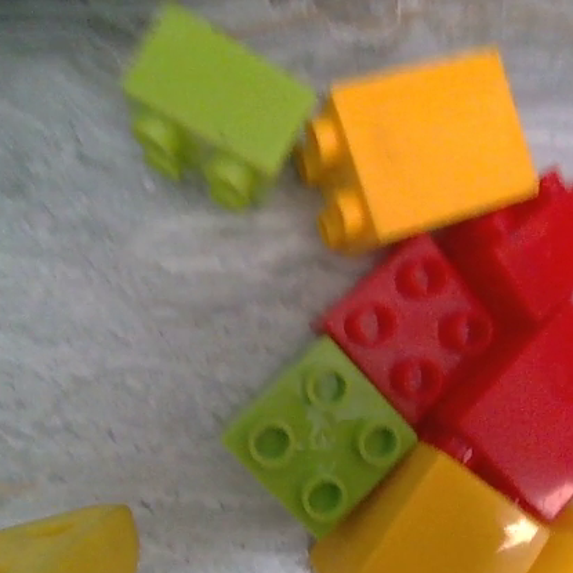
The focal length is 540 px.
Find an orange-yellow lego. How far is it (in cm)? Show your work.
Location: (413, 151)
Edges: (306, 180), (517, 115)
Apparent size = sqrt((517 - 306)**2 + (180 - 115)**2) = 221 px
Real size ~ 4.8 cm
Depth = focal length * real size / apparent size = 540 * 4.8 / 221 = 11.7 cm
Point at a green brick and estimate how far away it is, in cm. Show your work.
Location: (321, 435)
Edges: (268, 488), (373, 387)
Apparent size = sqrt((373 - 268)**2 + (488 - 387)**2) = 146 px
Real size ~ 3.0 cm
Depth = focal length * real size / apparent size = 540 * 3.0 / 146 = 11.1 cm
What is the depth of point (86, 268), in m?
0.124
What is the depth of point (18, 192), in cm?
12.1
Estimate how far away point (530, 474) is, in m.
0.115
